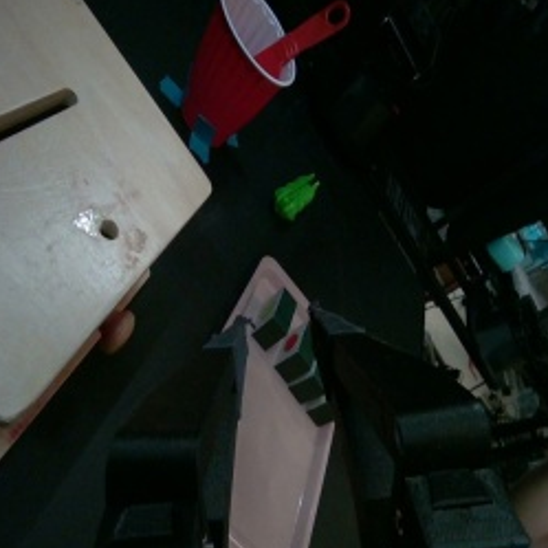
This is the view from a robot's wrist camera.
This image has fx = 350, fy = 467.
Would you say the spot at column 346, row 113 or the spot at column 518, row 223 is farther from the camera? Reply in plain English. The more distant is the spot at column 518, row 223.
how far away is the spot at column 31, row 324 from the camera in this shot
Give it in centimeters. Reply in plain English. That's 12.4 cm.
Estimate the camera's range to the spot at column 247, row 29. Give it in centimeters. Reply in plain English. Close to 36.1 cm.
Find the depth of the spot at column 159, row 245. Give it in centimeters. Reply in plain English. The spot at column 159, row 245 sits about 17.1 cm away.
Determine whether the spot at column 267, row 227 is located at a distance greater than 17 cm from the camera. yes
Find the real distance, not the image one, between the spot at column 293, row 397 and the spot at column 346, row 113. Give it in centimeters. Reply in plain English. 39.4 cm
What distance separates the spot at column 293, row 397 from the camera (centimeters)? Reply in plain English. Somewhere near 33.7 cm.
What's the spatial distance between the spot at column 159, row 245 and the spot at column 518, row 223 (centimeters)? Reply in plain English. The distance is about 80.3 cm.
